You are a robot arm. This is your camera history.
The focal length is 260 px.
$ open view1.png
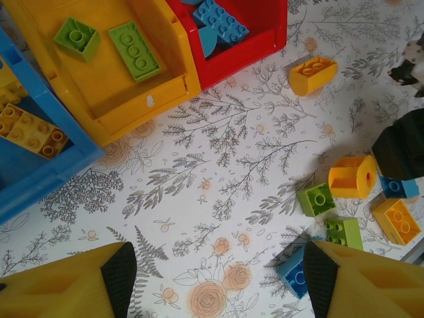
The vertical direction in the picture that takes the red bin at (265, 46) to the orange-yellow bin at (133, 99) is down.
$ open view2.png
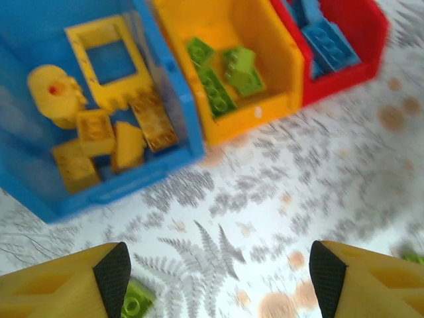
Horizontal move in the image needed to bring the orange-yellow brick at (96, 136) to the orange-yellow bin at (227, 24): right.
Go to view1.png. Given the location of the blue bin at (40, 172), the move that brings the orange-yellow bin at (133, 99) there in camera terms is 6.6 centimeters to the left, 6.8 centimeters down and 3.5 centimeters back.
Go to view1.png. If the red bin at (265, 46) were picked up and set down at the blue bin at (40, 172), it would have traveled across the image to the left.
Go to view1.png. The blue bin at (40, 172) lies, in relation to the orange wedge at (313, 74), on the left side of it in the image.
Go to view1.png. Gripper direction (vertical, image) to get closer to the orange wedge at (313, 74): up.
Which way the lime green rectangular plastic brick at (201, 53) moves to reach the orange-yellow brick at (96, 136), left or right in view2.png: left.
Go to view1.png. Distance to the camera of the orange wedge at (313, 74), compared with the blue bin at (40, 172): farther.
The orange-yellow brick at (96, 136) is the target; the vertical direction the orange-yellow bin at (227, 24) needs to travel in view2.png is down.
